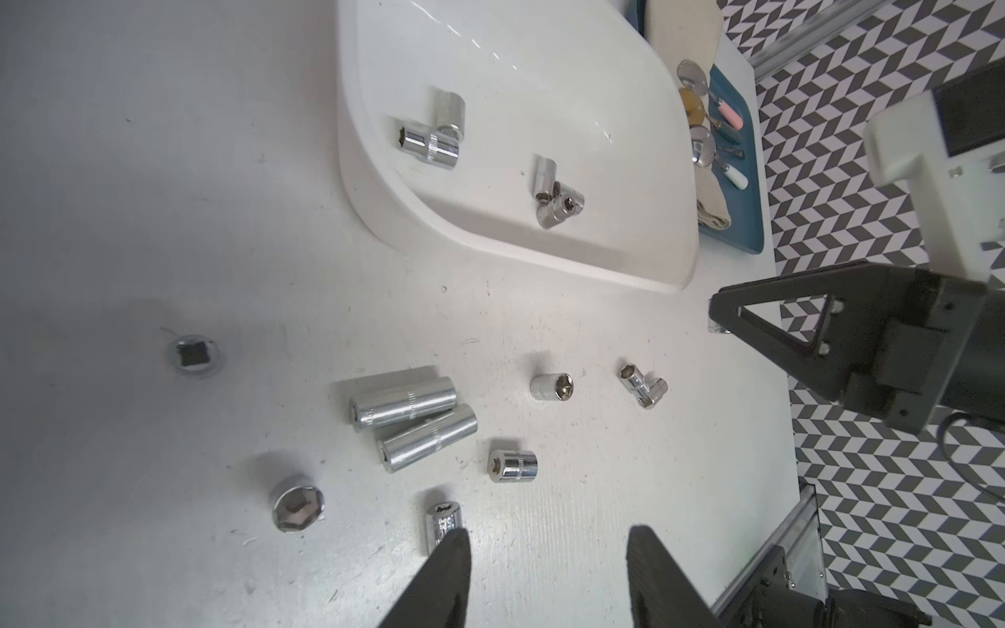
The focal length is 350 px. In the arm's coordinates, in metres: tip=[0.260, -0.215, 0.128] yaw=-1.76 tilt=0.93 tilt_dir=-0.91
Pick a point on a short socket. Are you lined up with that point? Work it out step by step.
Short socket: pixel (511, 465)
Going straight down, the gripper lands at: (389, 471)
Gap right in the image ≈ 0.070 m
Gap up in the image ≈ -0.004 m
Image right, in the arm's axes = (cos(yaw), sin(yaw)) = (cos(-1.76), sin(-1.76)) = (-0.188, -0.982)
Image up, in the arm's axes = (-sin(yaw), cos(yaw)) = (0.982, -0.188)
Move = gap right × image right + gap up × image up = 0.070 × (-0.188, -0.982) + (-0.004) × (0.982, -0.188) = (-0.017, -0.068) m
New position = tip + move = (0.260, -0.215) + (-0.017, -0.068) = (0.243, -0.283) m
Length of the move = √((-0.017)² + (-0.068)²) = 0.070 m
Lined up (within 0.02 m)? 0.070 ≥ 0.02, so no
